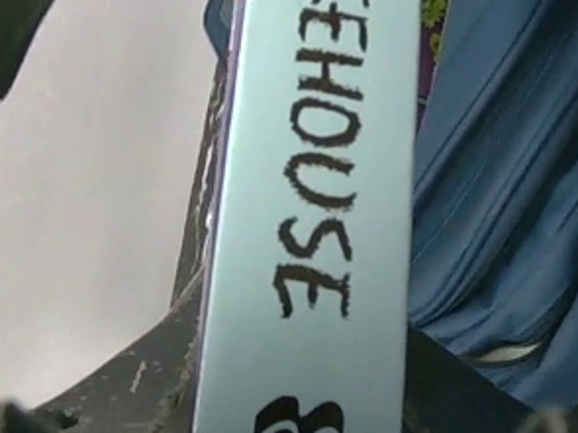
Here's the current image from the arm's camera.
Estimate the true distance between the spot at (543, 379) and the spot at (306, 214). Roughly is fine.
=> 0.26 metres
Which sits in front relative to the camera, the spot at (543, 379) or the spot at (279, 83)?
=> the spot at (279, 83)
Could you estimate how far the spot at (516, 320) is from the camera? Roughly is fine.
=> 0.31 metres
Compare the depth of the spot at (426, 214) and the spot at (204, 420). Which is farther?
=> the spot at (426, 214)
Please tell me the depth of the spot at (306, 214) as seen from the camera. Roughly is fine.
=> 0.07 metres
